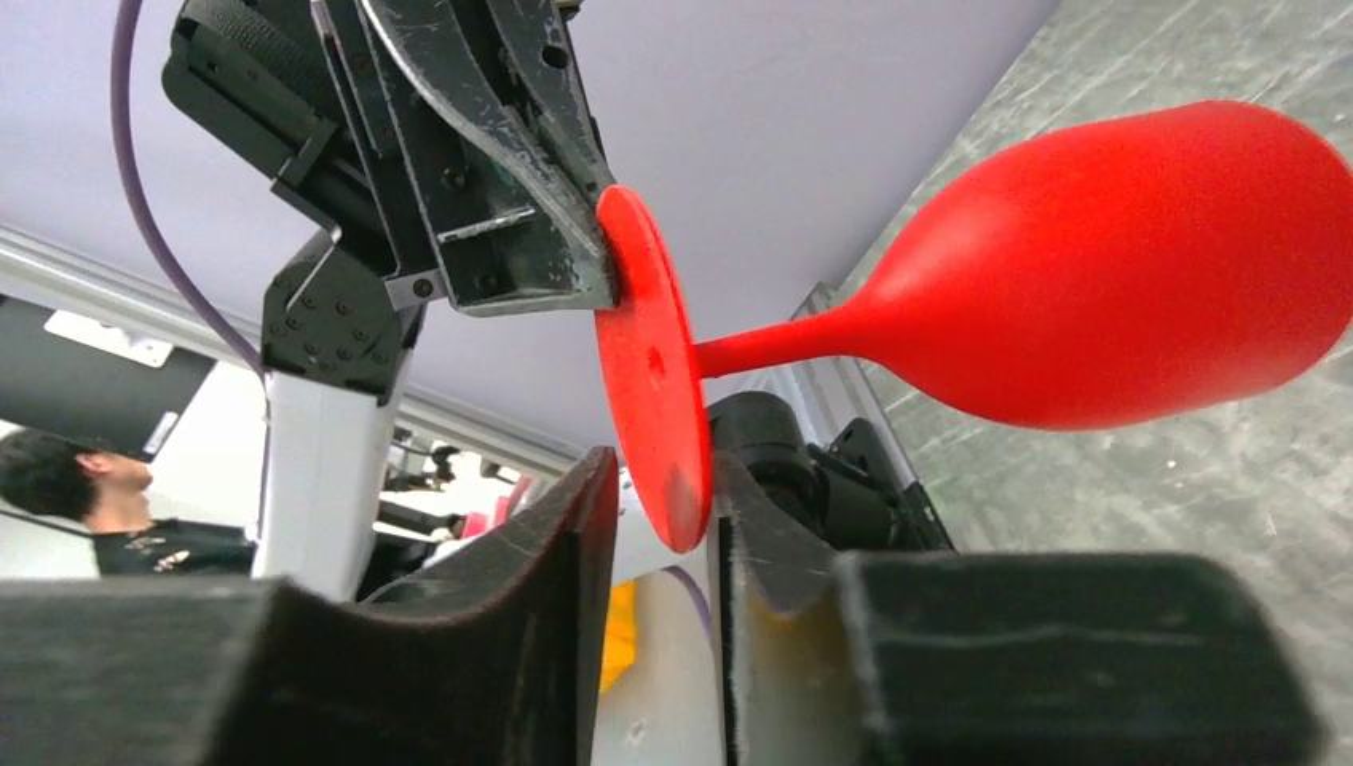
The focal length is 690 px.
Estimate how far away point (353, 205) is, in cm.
28.6
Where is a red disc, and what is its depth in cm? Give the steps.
Position in the image: (650, 374)
Opposite edges: (610, 188), (689, 549)
Size in the image = √((689 - 610)² + (549 - 188)²) = 370 px
True size ≈ 7.6 cm
Depth = focal length · true size / size in the image = 690 · 7.6 / 370 = 14.2 cm
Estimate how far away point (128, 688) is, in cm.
3.3
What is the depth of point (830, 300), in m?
0.654
